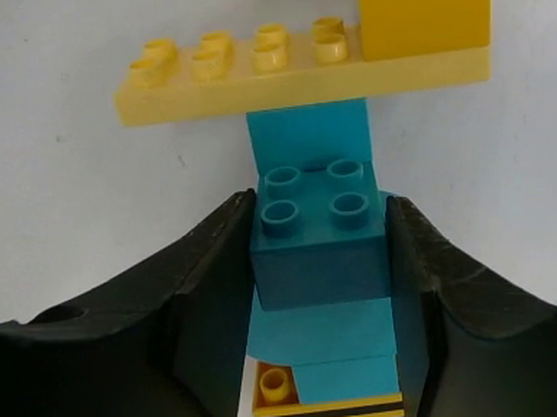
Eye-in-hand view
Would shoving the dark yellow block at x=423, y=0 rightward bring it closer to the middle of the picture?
no
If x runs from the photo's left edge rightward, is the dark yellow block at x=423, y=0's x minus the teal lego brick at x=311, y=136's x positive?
yes
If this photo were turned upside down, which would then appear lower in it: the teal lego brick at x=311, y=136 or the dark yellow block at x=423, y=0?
the dark yellow block
